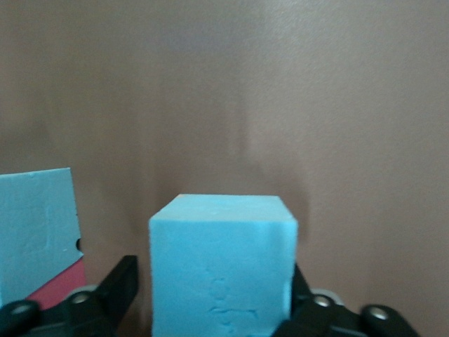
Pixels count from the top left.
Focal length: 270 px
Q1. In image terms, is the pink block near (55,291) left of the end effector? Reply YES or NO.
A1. YES.

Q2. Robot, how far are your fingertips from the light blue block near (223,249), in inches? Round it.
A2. 3 inches.

